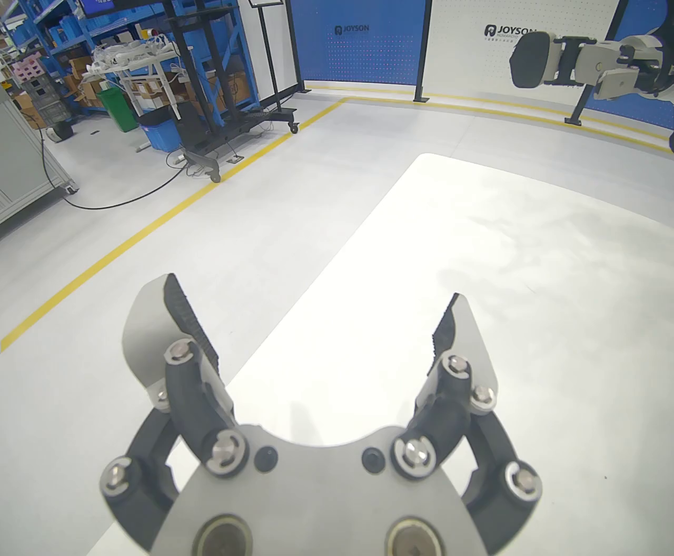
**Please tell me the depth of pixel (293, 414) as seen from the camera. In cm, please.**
28.1

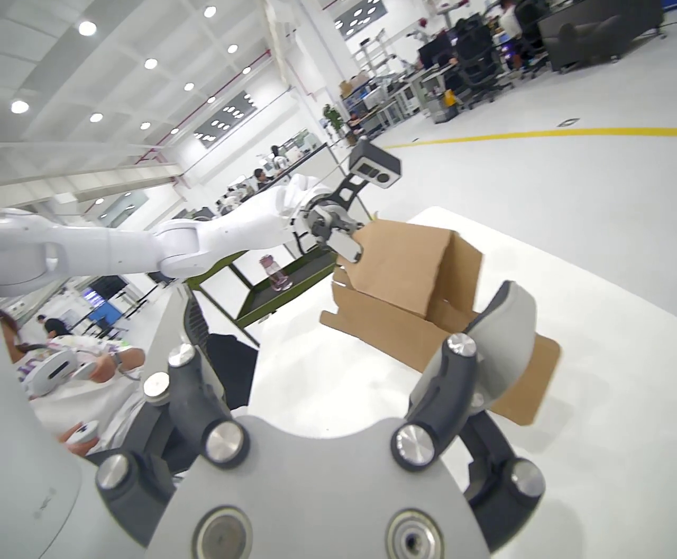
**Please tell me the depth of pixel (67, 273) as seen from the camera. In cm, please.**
41.1

